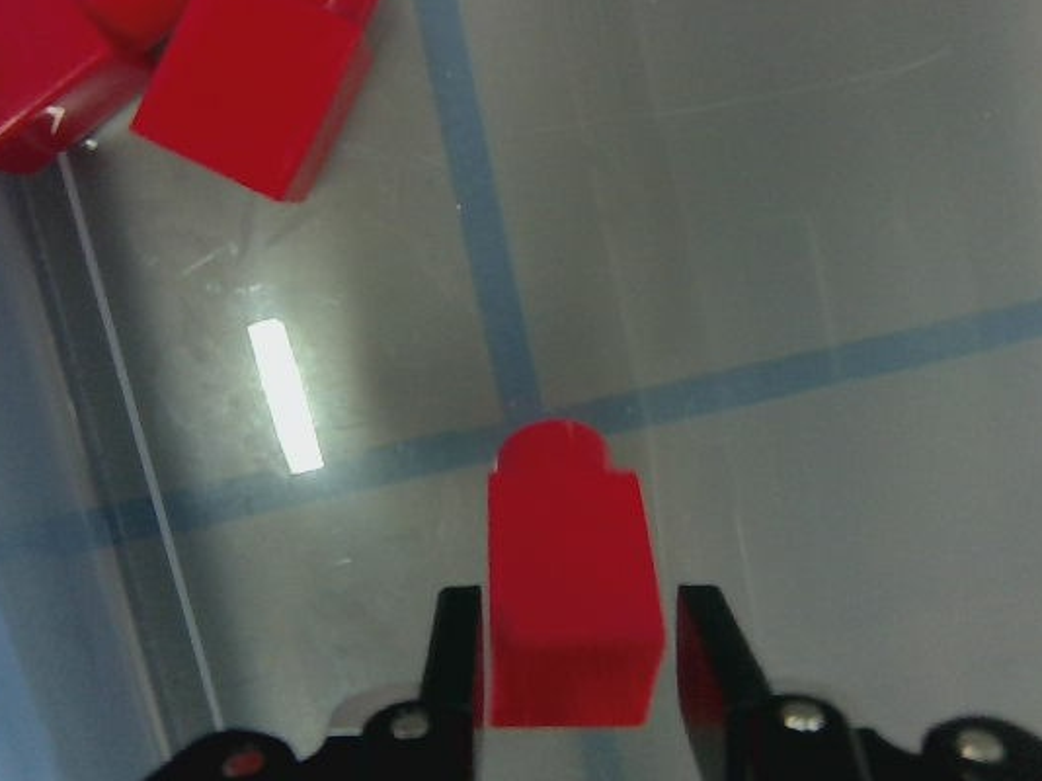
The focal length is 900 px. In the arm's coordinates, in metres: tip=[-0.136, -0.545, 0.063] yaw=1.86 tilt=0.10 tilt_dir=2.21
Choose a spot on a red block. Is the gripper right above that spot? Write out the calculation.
Red block: at (574, 590)
Spot straight below the gripper: (578, 640)
Gap right in the image ≈ 0.000 m
Gap up in the image ≈ 0.008 m
Image right, in the arm's axes = (cos(yaw), sin(yaw)) = (cos(1.86), sin(1.86)) = (-0.285, 0.958)
Image up, in the arm's axes = (-sin(yaw), cos(yaw)) = (-0.958, -0.285)
Move = gap right * image right + gap up * image up = 0.000 * (-0.285, 0.958) + 0.008 * (-0.958, -0.285) = (-0.008, -0.002) m
Target = tip + move = (-0.136, -0.545) + (-0.008, -0.002) = (-0.144, -0.547) m
Length of the move = sqrt((-0.008)^2 + (-0.002)^2) = 0.008 m
Lined up (within 0.02 m)? 0.008 < 0.02, so yes
